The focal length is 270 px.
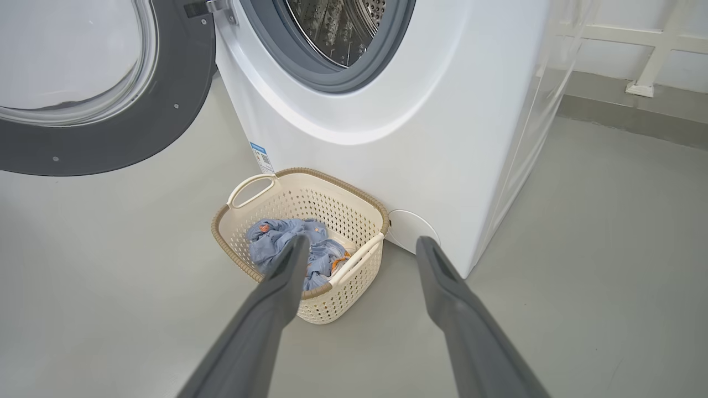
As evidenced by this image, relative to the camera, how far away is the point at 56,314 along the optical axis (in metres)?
0.513

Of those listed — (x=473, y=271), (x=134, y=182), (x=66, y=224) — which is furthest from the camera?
(x=134, y=182)

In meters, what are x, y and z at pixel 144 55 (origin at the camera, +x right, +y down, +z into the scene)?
(-0.317, -0.220, 0.405)

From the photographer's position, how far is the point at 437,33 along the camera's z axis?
0.268m

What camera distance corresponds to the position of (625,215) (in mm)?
540

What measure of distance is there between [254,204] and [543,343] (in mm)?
526

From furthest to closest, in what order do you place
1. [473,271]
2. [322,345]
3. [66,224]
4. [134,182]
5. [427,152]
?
[134,182] → [66,224] → [473,271] → [322,345] → [427,152]

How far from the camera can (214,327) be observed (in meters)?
0.462

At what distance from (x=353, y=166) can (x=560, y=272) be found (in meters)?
0.406

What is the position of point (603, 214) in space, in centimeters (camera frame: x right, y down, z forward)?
(52.5, 3.2, 55.1)

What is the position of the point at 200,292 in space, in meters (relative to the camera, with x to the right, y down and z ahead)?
(-0.289, 0.180, 0.519)

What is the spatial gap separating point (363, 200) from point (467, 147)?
21.9 cm

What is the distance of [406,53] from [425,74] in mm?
32

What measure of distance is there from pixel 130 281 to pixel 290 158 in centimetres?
42.1

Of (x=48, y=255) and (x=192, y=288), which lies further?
(x=48, y=255)

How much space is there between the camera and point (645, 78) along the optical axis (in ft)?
2.441

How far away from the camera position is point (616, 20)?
730 millimetres

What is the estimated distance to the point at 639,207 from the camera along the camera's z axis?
55.3 centimetres

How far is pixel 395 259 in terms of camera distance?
0.522 metres

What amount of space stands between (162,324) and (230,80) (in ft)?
1.572

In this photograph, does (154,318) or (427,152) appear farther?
(154,318)

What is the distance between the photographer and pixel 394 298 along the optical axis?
18.37 inches

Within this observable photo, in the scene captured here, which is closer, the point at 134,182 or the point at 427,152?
the point at 427,152
